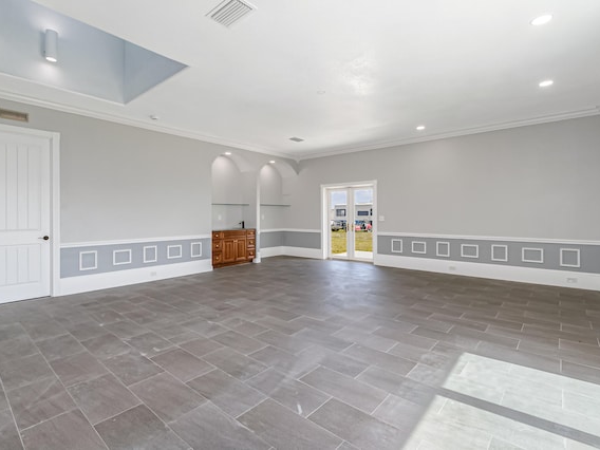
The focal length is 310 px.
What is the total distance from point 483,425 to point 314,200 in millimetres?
7358

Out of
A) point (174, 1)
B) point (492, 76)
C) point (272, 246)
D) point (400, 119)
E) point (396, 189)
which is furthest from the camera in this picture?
point (272, 246)

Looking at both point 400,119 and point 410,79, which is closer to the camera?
point 410,79

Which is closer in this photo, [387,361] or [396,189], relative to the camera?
[387,361]

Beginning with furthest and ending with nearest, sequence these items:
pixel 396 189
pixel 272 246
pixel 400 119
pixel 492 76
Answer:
1. pixel 272 246
2. pixel 396 189
3. pixel 400 119
4. pixel 492 76

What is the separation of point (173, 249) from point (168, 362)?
3.94 m

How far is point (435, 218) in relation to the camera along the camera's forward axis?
696 cm

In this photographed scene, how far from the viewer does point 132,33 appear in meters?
2.99

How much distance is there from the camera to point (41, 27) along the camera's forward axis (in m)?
4.25

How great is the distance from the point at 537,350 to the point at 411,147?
5.16m

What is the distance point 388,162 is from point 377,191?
746mm

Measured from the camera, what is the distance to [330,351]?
2989 mm

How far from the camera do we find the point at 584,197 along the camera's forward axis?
17.8ft

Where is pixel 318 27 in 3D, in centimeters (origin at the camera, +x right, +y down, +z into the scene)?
(17, -185, 295)

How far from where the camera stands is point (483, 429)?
1925 mm

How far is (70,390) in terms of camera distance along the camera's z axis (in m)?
2.29

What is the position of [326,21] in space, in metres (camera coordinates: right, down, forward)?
(0.24, -1.85, 2.86)

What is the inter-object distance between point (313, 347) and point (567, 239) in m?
5.23

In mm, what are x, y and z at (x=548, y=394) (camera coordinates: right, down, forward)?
(1793, 1224, 2313)

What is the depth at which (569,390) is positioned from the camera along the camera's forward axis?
93.3 inches

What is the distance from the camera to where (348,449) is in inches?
68.6

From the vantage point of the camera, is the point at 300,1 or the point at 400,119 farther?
the point at 400,119

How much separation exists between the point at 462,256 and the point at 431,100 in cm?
338
